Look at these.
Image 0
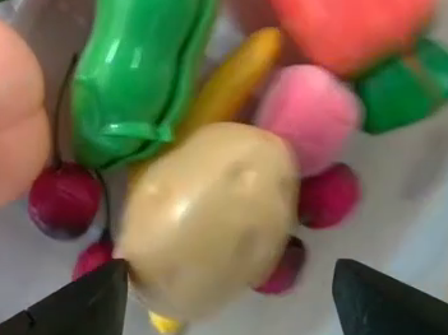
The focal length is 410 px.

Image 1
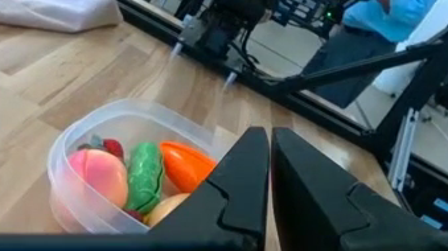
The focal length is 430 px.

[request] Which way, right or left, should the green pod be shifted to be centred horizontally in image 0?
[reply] right
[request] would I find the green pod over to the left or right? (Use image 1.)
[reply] left
